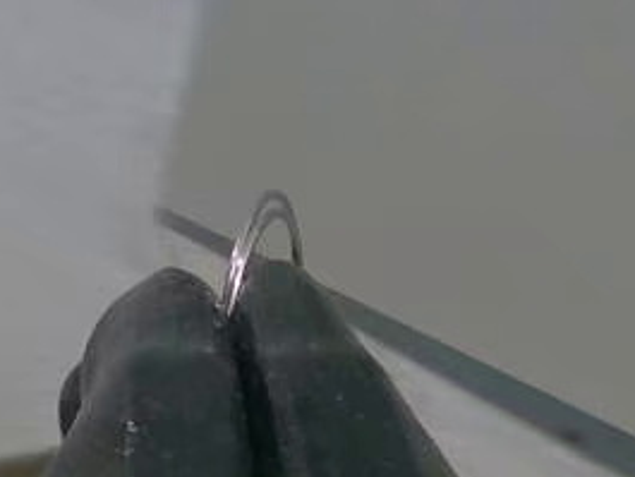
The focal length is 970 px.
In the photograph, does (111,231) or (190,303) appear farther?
(111,231)

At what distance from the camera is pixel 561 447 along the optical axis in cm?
25.0

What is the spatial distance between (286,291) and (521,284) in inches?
6.68

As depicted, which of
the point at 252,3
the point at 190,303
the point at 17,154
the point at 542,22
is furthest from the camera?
the point at 17,154

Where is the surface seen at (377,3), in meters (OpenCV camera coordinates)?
(0.015, -0.060, 0.257)

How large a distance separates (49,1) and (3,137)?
5.6 centimetres

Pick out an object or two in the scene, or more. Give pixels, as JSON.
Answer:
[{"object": "thin metal key ring", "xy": [267, 238]}]

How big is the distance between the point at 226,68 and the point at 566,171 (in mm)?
104

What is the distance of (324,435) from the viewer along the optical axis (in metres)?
0.067

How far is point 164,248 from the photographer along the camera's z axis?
31.4 cm

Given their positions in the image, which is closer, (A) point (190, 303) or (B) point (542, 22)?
(A) point (190, 303)

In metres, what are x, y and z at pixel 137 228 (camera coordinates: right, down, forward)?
(-0.060, -0.003, 0.319)

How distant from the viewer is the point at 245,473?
66 millimetres

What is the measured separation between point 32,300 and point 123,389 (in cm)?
30.2

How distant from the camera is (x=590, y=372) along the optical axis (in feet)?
0.794

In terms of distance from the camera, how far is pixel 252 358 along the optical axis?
77 millimetres

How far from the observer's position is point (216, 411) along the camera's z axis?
2.71 inches

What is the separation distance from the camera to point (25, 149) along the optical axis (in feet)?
1.132
